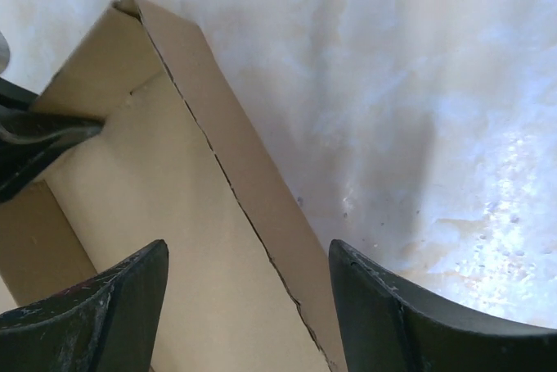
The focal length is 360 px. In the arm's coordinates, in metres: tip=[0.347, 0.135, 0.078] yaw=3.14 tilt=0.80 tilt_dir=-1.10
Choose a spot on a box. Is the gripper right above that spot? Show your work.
Box: pixel (172, 179)
Spot straight below the gripper: (274, 231)
Gap right in the picture ≈ -0.084 m
Gap up in the picture ≈ 0.018 m
Picture right, in the arm's axes = (cos(yaw), sin(yaw)) = (cos(3.14), sin(3.14)) = (-1.000, 0.002)
Picture up, in the arm's axes = (-sin(yaw), cos(yaw)) = (-0.002, -1.000)
Move = gap right · picture right + gap up · picture up = -0.084 · (-1.000, 0.002) + 0.018 · (-0.002, -1.000) = (0.084, -0.018) m
Goal = tip + move = (0.347, 0.135) + (0.084, -0.018) = (0.431, 0.117) m
Length of the move = √(0.084² + (-0.018)²) = 0.086 m
Lined up (within 0.02 m)? 0.086 ≥ 0.02, so no
